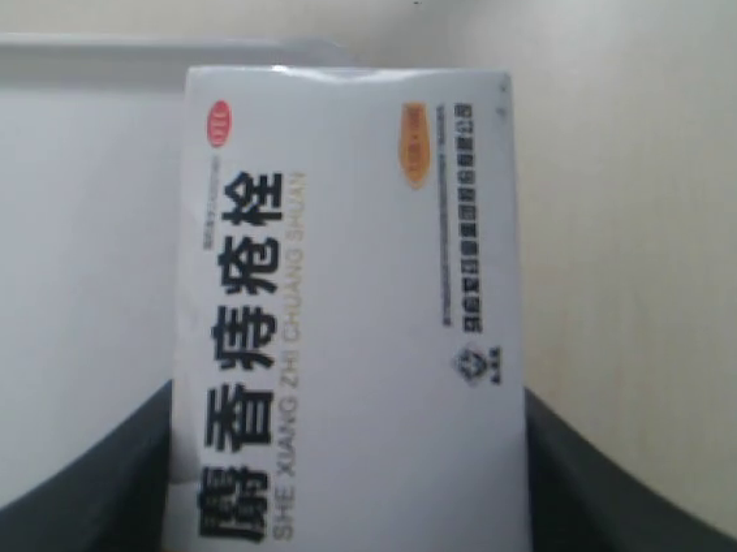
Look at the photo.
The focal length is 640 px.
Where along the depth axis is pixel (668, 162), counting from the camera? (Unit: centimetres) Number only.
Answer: 21.5
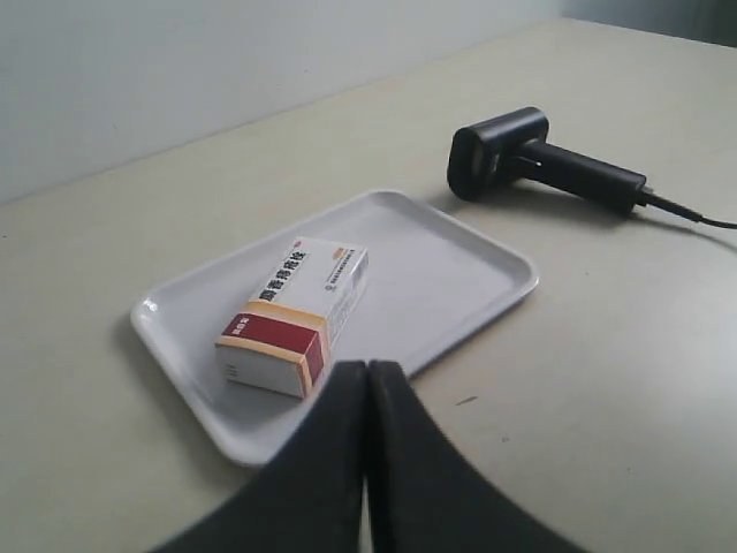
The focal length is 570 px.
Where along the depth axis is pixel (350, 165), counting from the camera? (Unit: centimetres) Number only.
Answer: 61.3
